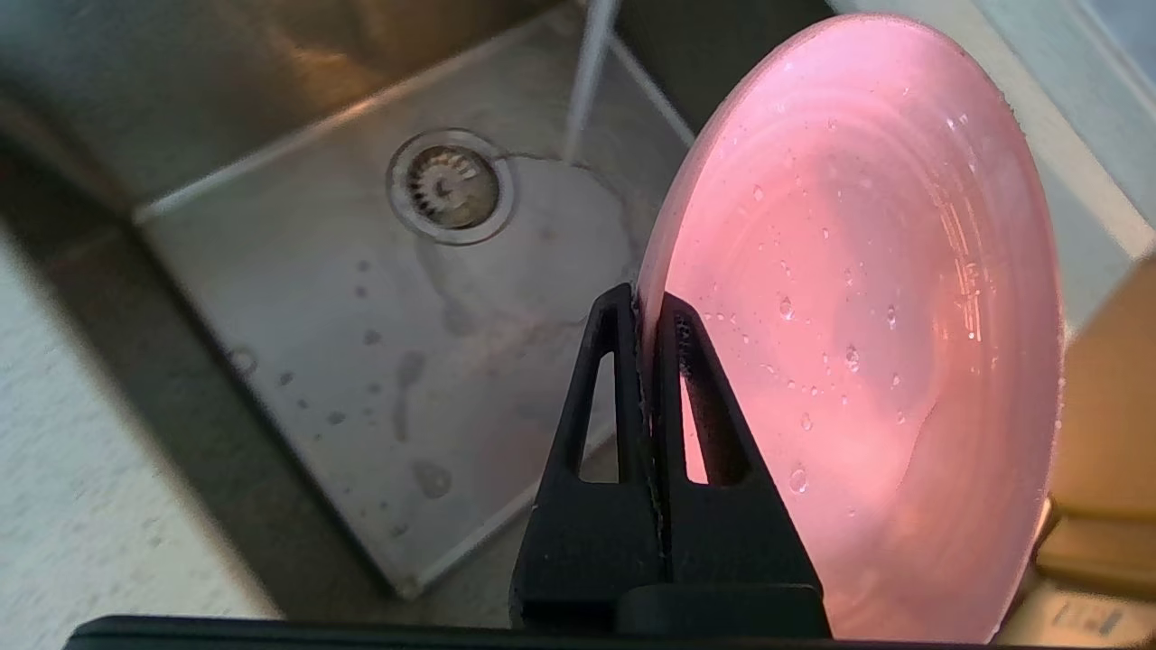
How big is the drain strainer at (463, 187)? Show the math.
True size ≈ 11.1 cm
Edges: (389, 187), (512, 187)
Size in pixels = 512 - 389 = 123 px
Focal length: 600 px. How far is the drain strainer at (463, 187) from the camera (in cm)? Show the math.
Depth = focal length * true size / size in pixels = 600 * 11.1 / 123 = 54.1 cm
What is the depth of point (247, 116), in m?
0.47
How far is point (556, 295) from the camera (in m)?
0.55
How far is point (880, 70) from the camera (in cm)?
16.9
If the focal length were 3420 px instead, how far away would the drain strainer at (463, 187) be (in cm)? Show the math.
Depth = focal length * true size / size in pixels = 3420 * 11.1 / 123 = 308.6 cm
